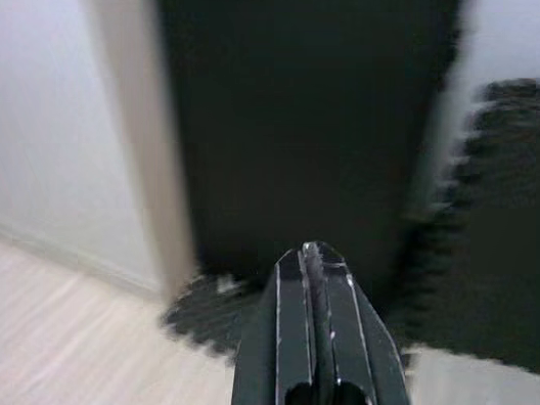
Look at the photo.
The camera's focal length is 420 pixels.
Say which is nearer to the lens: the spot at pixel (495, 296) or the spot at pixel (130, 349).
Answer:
The spot at pixel (495, 296)
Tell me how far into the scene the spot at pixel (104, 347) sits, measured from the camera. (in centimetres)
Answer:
102.3 centimetres
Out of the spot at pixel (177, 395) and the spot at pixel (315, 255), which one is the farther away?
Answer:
The spot at pixel (177, 395)
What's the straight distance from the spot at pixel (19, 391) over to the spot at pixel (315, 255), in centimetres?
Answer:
110.5 centimetres
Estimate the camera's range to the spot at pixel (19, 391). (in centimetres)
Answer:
95.4 centimetres
